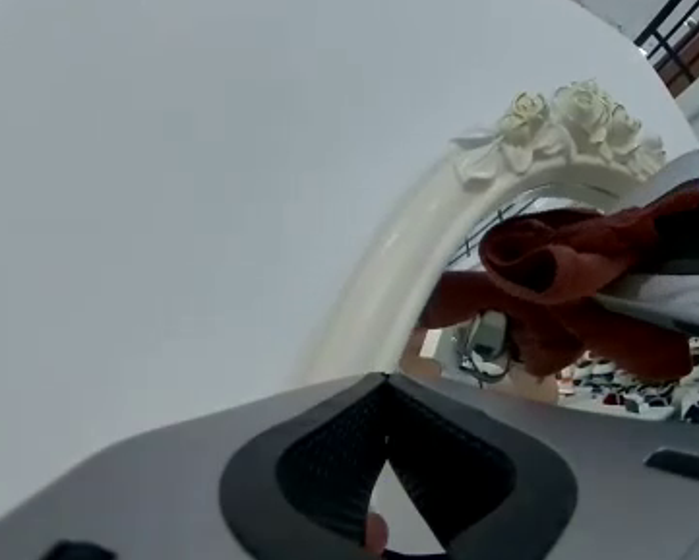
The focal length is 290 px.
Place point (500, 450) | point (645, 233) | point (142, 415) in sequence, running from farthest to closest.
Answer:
point (142, 415)
point (645, 233)
point (500, 450)

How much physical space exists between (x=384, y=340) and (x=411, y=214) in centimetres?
6.8

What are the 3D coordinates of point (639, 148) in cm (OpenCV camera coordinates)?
(26.4, -11.1, 17.3)

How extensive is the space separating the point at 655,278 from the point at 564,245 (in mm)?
49

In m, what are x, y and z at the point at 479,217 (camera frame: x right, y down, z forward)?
(0.077, -0.036, 0.160)

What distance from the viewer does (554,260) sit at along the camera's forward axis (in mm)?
97

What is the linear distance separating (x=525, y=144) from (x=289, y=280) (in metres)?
0.176

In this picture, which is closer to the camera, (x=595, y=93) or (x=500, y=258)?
(x=500, y=258)

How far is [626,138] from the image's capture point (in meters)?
0.168

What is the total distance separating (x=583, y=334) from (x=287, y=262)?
0.166 metres

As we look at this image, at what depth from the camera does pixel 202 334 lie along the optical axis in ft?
0.446

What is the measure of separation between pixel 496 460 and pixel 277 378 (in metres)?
0.101

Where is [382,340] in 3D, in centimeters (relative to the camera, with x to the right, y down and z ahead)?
(1.5, 2.9, 13.9)

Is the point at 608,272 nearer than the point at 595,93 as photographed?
Yes

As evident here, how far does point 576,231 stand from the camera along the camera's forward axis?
103 mm

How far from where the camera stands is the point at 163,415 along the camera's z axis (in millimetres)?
127

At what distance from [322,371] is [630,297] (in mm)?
147

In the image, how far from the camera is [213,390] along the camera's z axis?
0.132m

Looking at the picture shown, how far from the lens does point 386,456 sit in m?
0.112

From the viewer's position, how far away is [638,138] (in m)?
0.166

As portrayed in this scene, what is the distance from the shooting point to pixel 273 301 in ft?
0.467

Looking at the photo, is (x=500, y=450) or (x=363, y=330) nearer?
(x=500, y=450)

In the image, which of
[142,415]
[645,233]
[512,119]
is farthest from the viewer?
[512,119]
